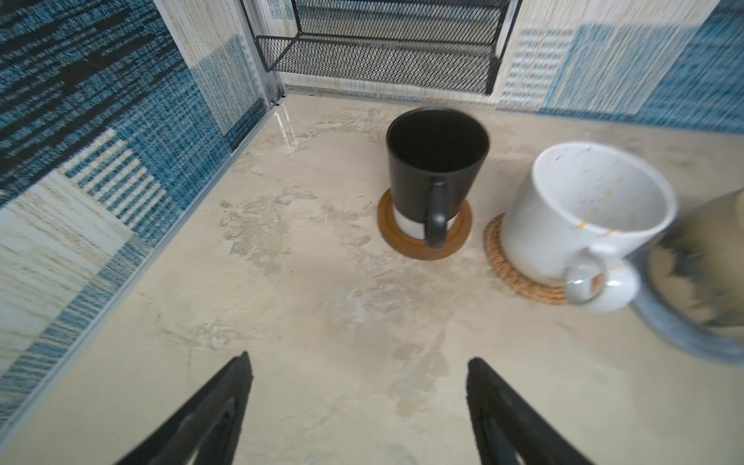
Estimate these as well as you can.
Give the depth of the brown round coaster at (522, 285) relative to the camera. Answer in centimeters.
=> About 25.6 cm
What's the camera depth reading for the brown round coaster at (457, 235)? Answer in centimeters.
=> About 28.9 cm
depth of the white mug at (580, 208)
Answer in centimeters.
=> About 25.2 cm
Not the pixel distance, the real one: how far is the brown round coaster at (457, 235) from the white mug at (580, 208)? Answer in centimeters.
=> About 11.5 cm
